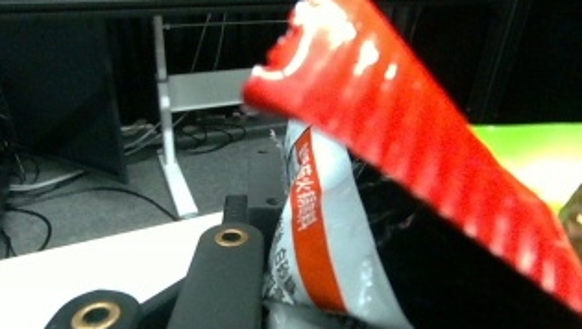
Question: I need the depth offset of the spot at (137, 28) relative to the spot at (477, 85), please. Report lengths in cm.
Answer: Around 24.4 cm, I think.

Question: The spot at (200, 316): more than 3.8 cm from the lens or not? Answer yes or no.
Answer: yes

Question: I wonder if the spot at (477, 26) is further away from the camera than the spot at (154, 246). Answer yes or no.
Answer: yes

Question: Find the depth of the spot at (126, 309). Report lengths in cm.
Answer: 6.5 cm or so.

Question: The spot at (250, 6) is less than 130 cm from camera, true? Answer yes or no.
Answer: yes

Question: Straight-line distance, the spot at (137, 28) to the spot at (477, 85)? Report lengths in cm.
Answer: Just about 137.0 cm.

